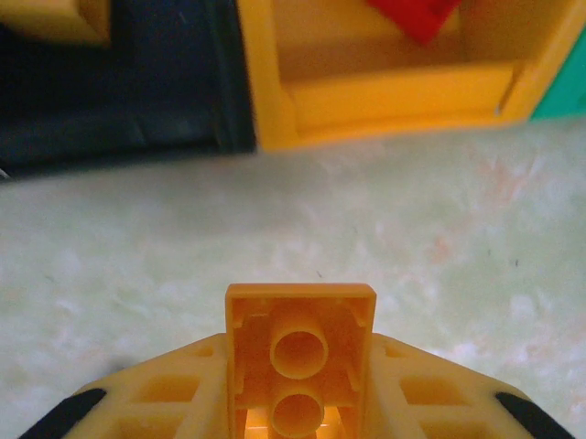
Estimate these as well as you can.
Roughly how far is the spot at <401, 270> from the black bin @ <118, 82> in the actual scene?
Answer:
172 millimeters
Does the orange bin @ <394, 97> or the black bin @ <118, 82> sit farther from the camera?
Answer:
The black bin
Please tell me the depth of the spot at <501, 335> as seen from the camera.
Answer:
195 millimeters
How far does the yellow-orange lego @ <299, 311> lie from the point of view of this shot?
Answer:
75 millimeters
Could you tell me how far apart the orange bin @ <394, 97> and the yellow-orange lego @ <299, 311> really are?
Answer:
105 millimeters
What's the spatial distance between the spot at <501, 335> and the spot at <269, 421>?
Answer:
168 millimeters
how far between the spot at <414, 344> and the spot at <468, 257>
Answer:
55 millimeters
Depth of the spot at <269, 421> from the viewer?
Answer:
78 millimeters
